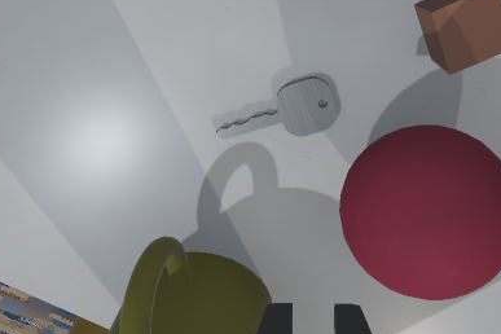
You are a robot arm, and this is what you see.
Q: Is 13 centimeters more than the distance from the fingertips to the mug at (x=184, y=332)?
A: Yep.
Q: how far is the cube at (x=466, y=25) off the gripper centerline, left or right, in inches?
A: Right: 2.1 inches.
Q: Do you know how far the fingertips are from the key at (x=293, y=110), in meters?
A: 0.094 meters.
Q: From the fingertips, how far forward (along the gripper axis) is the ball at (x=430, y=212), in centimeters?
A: 3.5 centimeters.
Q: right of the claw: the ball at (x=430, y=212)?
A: Yep.
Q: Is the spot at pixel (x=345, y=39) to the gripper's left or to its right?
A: Right.
